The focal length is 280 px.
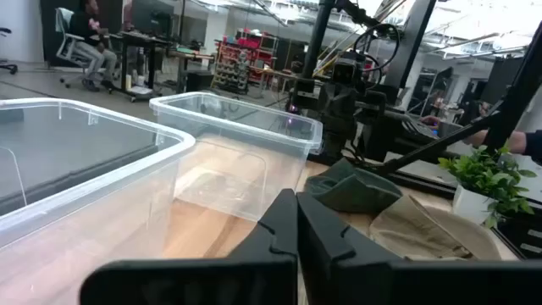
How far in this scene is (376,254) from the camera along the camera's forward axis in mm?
60

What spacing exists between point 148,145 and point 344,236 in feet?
0.947

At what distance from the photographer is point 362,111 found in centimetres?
69.0

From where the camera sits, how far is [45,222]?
5.60 inches

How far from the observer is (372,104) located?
676 millimetres

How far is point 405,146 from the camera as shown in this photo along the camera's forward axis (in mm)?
731

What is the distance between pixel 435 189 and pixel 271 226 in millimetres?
639

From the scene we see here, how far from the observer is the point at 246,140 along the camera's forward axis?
0.388 meters

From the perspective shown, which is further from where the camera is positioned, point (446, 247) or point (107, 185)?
point (446, 247)

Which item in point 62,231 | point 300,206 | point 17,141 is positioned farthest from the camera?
point 17,141

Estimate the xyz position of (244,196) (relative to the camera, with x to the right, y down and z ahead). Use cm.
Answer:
(-3.9, 5.6, 36.5)

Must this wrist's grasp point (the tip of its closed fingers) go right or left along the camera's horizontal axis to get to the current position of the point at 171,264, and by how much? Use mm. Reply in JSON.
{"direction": "left", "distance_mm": 23}

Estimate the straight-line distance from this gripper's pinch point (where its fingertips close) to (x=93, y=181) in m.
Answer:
0.135

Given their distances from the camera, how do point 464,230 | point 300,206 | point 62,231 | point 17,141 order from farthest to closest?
point 464,230
point 17,141
point 62,231
point 300,206

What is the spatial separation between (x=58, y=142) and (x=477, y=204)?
67.2cm

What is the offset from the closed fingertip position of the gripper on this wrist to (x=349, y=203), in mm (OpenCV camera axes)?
(107, 56, 313)

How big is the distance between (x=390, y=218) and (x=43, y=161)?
44.6 centimetres

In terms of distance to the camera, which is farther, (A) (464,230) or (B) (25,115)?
(A) (464,230)

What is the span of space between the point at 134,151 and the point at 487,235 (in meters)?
0.479

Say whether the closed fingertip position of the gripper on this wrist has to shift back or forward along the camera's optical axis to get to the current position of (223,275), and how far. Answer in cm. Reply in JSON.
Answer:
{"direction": "back", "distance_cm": 7.4}

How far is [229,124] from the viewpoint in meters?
0.379

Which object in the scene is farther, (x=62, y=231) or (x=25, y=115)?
(x=25, y=115)

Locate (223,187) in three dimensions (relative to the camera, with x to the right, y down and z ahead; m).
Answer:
(-0.069, 0.045, 0.379)

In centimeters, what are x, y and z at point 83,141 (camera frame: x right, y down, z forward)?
(-22.5, -1.6, 32.1)

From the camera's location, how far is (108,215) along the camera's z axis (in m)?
0.199

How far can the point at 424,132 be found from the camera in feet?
2.420
